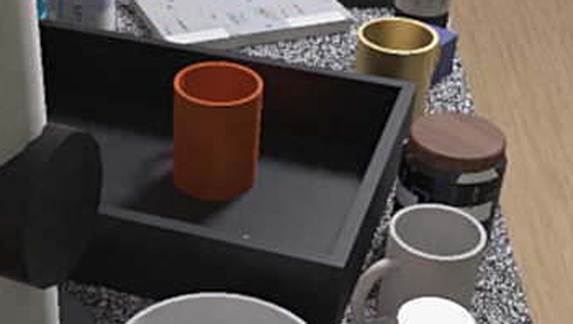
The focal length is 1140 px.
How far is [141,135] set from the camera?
3.693 feet

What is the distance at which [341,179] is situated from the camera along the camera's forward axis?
108.2 centimetres

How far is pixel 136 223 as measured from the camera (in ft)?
2.887

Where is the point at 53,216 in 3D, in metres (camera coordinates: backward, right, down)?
(-0.715, -0.147, 0.034)

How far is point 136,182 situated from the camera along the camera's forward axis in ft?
3.458

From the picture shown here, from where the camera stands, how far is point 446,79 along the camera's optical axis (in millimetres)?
1268

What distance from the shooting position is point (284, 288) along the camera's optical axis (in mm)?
873

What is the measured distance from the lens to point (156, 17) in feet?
4.330

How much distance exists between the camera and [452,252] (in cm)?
90.0

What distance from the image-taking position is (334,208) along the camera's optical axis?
1.040 metres

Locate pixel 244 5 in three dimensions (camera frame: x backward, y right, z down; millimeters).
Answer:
(-1358, -50, -182)
